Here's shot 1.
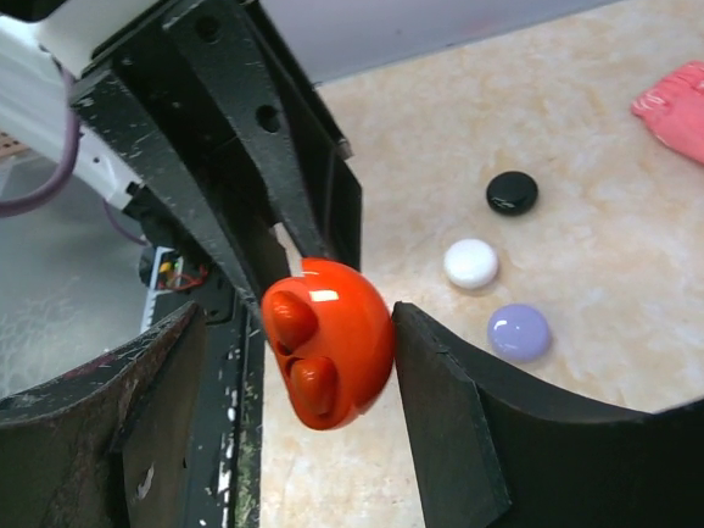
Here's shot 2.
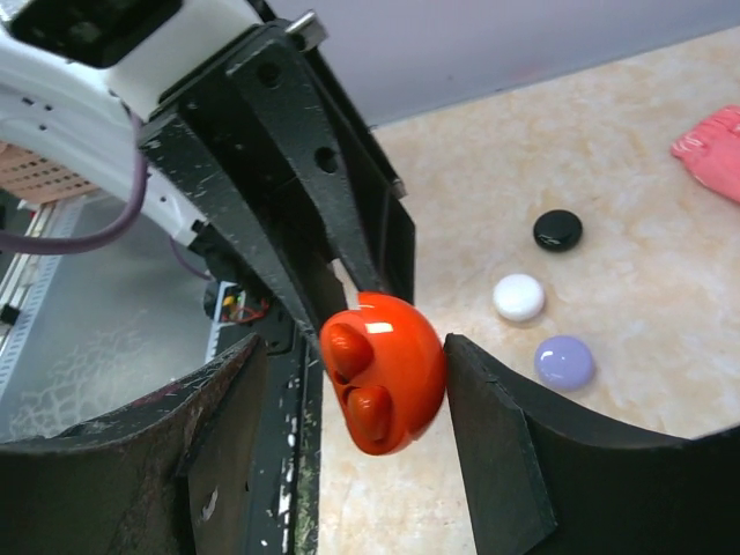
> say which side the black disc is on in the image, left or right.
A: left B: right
B
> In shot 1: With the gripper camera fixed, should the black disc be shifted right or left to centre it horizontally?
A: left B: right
A
